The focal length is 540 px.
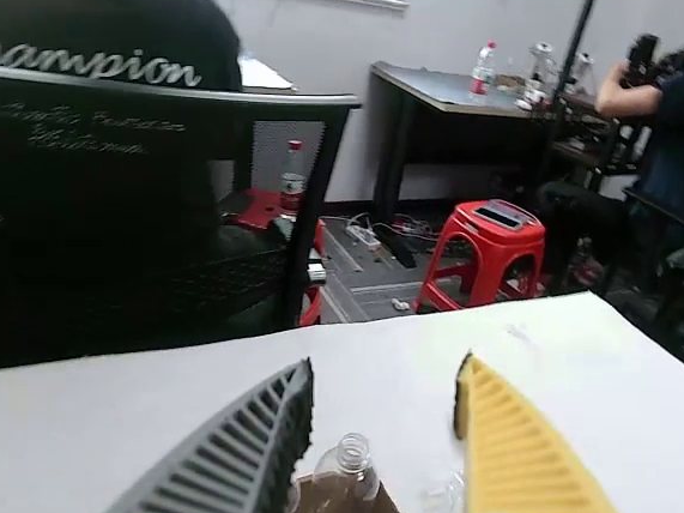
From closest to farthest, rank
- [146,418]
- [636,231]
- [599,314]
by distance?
[146,418] < [599,314] < [636,231]

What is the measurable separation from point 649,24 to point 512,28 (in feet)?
2.147

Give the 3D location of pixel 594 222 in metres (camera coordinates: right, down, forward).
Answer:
(0.826, -0.112, 1.750)

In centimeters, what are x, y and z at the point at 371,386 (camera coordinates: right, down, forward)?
(3.0, 12.8, 53.0)

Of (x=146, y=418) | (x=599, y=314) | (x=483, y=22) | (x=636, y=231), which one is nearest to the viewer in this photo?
(x=146, y=418)

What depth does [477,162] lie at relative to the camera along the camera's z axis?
235.9 cm

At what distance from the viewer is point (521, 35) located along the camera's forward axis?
2242 mm

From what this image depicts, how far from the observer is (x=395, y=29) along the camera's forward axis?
201.9 cm

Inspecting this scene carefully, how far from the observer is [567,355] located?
632 millimetres

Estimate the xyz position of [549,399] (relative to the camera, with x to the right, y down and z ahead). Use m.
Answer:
(0.217, 0.150, 0.561)

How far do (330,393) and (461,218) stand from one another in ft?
4.111

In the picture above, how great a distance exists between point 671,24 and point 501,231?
4.815ft

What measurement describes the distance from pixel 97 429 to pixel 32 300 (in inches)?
13.36

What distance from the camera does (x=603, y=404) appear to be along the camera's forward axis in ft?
1.861

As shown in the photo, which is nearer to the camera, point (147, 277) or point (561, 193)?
point (147, 277)

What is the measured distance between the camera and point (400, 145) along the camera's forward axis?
7.003 feet

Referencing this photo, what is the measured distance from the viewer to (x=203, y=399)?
1.569 feet

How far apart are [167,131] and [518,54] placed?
2022mm

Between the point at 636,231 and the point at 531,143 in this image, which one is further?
the point at 531,143

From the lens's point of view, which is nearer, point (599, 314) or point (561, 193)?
point (599, 314)

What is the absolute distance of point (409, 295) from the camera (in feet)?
6.309

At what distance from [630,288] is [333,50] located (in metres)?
1.363

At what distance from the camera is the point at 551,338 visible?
25.84 inches
